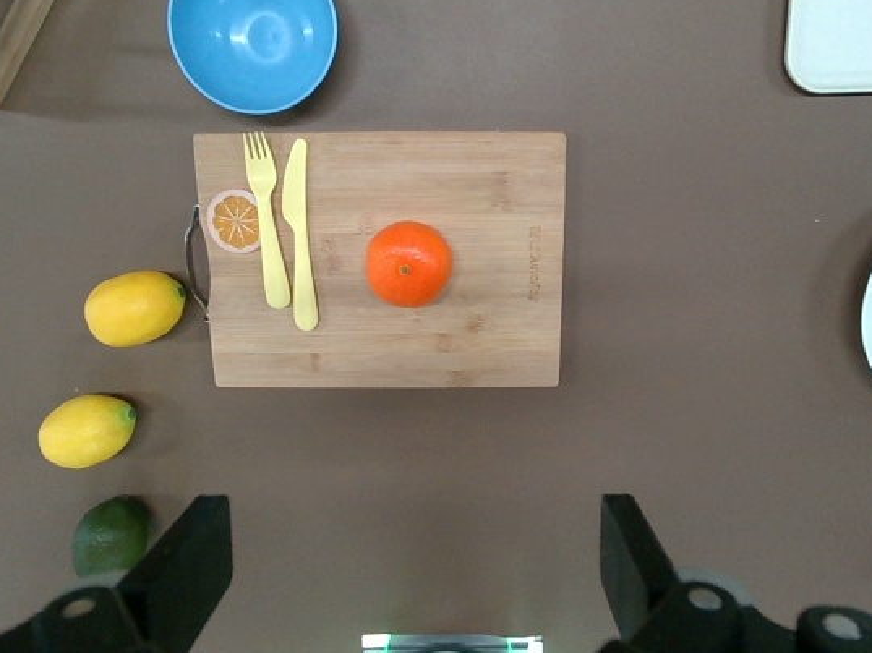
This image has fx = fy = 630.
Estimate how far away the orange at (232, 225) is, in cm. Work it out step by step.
Physical size ≈ 5.5 cm
Edge pixels: (232, 190), (232, 251)
Size in the image = 251 - 190 = 61 px
Depth = focal length · physical size / size in the image = 630 · 5.5 / 61 = 56.8 cm
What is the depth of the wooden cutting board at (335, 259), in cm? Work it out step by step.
Physical size ≈ 32.2 cm
Edge pixels: (208, 259), (561, 259)
Size in the image = 561 - 208 = 353 px
Depth = focal length · physical size / size in the image = 630 · 32.2 / 353 = 57.5 cm
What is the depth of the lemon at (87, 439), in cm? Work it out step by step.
Physical size ≈ 6.5 cm
Edge pixels: (87, 394), (87, 467)
Size in the image = 467 - 394 = 73 px
Depth = focal length · physical size / size in the image = 630 · 6.5 / 73 = 56.1 cm
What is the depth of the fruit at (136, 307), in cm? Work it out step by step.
Physical size ≈ 6.1 cm
Edge pixels: (128, 274), (145, 342)
Size in the image = √((145 - 128)² + (342 - 274)²) = 70 px
Depth = focal length · physical size / size in the image = 630 · 6.1 / 70 = 54.9 cm
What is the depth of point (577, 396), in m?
0.61
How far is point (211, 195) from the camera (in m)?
0.56
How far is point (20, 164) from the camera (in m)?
0.57
